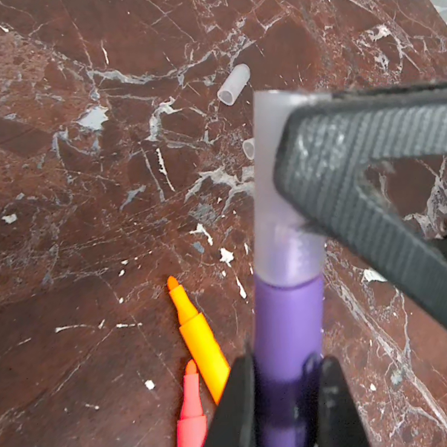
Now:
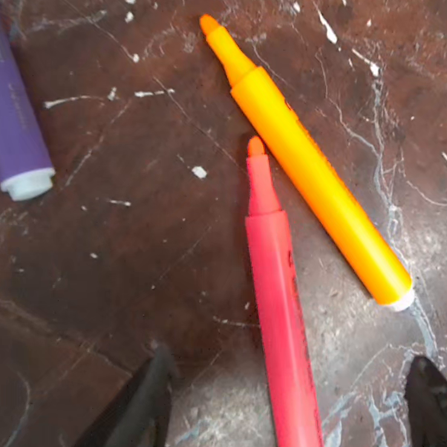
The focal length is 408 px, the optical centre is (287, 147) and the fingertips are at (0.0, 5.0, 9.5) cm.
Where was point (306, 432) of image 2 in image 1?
out of view
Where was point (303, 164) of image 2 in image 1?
[220, 382]
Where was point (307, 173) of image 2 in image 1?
[222, 388]
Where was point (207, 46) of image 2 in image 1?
[168, 297]
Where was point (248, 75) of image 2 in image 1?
[193, 319]
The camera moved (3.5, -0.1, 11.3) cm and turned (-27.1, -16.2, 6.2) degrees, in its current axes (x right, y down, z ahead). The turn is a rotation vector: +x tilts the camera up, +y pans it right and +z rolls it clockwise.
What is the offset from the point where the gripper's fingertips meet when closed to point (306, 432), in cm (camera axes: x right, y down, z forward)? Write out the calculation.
In image 1: out of view, so can't triangulate
Depth ≈ 14.0 cm
Right of the camera ≈ 0.7 cm
Down from the camera ≈ 9.2 cm
From the fingertips = (right, down, depth) − fingertips = (0.7, 9.2, 14.0) − (0.0, 5.0, 9.5) = (0.7, 4.2, 4.5) cm
Between the fingers? no
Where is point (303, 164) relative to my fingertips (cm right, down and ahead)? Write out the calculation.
In image 1: (220, 382)
Lens distortion: small
Corrected for the turn = (220, 382) rotated by (27.1, 16.2, -6.2) degrees = (352, 166)
Disparity in x = 352 − 303 = 49 px
Pixels from centre = 352 − 287 = 65 px
Depth = (focal length × move right − pixels from centre × move ahead) ÷ disparity = (408 × 3.5 − 65 × 11.3) ÷ 49 = (1428 − 734.5) ÷ 49 = 693.5 ÷ 49 = 14.2 cm
Right of the camera = (x − centre x) × depth ÷ focal length = (303 − 287) × 14.2 ÷ 408 = 0.6 cm
Down from the camera = (y − centre y) × depth ÷ focal length = (164 − 147) × 14.2 ÷ 408 = 0.6 cm
From the fingertips = (right, down, depth) − fingertips = (0.6, 0.6, 14.2) − (0.0, 5.0, 9.5) = (0.6, -4.4, 4.7) cm
Between the fingers? no
